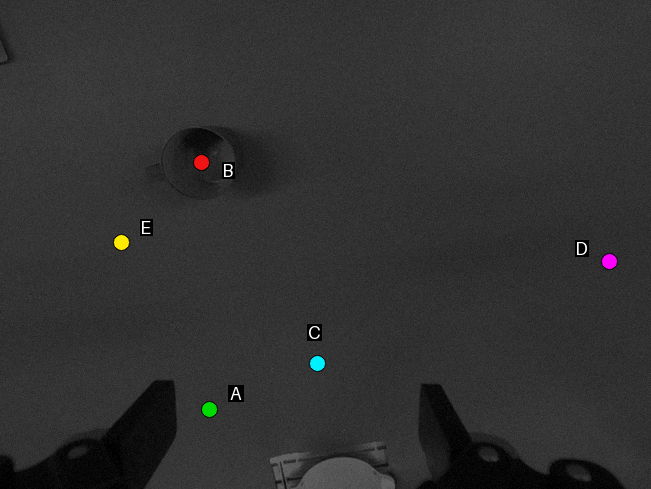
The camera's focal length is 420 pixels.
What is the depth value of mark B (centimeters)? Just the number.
54.7

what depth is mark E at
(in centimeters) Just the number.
57.5

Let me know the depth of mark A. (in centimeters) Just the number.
66.7

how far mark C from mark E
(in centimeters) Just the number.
33.8

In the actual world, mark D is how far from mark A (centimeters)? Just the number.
66.3

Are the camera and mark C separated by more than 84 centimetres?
no

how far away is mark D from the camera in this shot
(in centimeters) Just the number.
62.3

